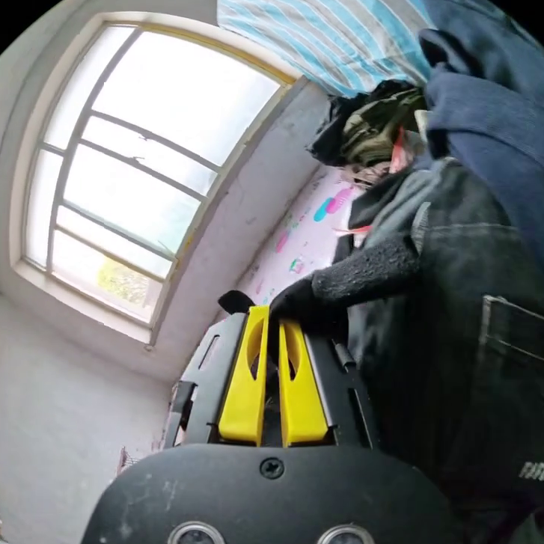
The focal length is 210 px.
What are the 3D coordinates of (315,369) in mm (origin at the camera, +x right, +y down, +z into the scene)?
(17, 37, 73)

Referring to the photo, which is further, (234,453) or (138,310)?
(138,310)

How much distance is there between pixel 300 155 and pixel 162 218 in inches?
46.54

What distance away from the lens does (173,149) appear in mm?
1394

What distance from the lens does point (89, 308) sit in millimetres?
1629

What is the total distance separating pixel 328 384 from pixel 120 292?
234.5 cm

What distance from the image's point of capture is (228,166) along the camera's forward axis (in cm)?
136.5

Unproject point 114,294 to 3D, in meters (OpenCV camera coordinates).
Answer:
(-1.629, 0.171, 1.797)

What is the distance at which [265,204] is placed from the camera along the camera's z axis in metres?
1.449

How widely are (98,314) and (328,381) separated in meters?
2.422

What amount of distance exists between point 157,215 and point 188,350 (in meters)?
1.351

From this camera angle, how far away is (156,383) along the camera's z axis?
2.079m

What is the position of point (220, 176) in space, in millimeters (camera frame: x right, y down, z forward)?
(-364, -696, 1423)

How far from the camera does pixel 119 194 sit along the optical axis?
1.456 meters

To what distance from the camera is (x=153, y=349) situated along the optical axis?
1.888 meters

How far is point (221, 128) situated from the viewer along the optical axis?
4.508 ft

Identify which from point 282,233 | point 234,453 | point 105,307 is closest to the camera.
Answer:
point 234,453

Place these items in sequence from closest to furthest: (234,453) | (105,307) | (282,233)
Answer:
(234,453)
(282,233)
(105,307)

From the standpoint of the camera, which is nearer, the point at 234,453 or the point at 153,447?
the point at 234,453

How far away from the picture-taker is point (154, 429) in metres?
1.628

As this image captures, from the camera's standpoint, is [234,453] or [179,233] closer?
[234,453]

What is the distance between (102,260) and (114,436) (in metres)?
1.745

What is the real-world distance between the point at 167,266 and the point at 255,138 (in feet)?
4.197
